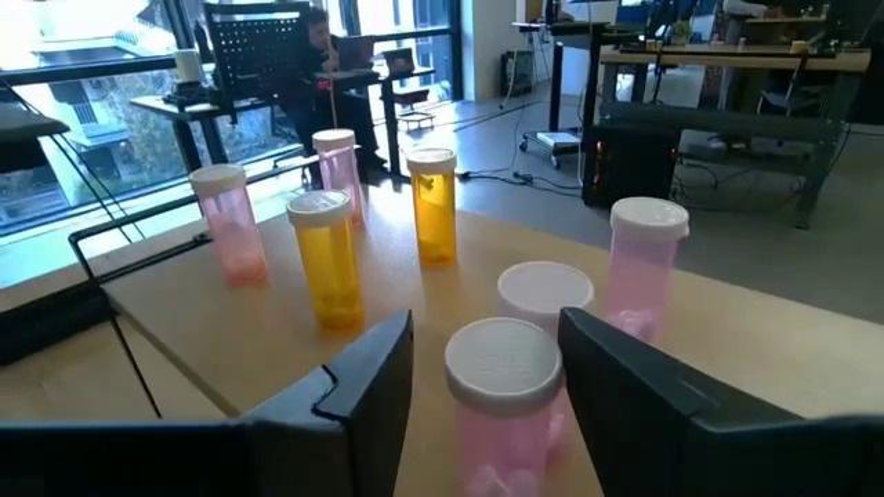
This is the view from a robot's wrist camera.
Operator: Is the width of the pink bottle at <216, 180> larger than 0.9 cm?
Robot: Yes.
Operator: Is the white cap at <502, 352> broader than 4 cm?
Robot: No.
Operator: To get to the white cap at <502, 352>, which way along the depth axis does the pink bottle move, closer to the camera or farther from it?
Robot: Closer.
